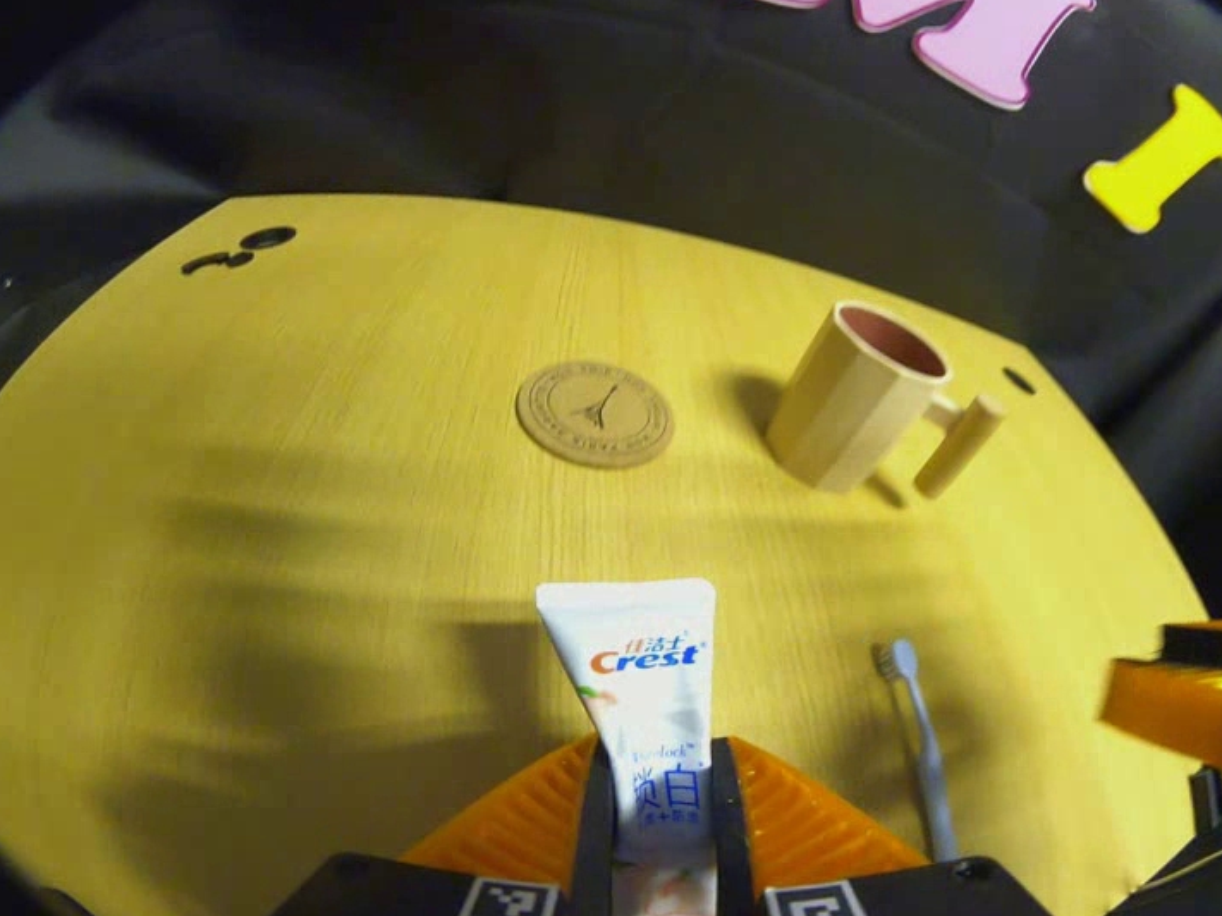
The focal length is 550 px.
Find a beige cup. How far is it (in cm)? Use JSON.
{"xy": [873, 373], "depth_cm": 26.6}
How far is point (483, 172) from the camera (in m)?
0.431
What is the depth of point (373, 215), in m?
0.411
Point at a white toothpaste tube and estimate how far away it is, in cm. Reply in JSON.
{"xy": [629, 626], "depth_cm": 10.8}
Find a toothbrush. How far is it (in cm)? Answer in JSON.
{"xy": [898, 657], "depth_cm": 25.5}
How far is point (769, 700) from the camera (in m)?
0.232
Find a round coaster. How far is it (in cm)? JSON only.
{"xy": [592, 408], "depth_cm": 32.7}
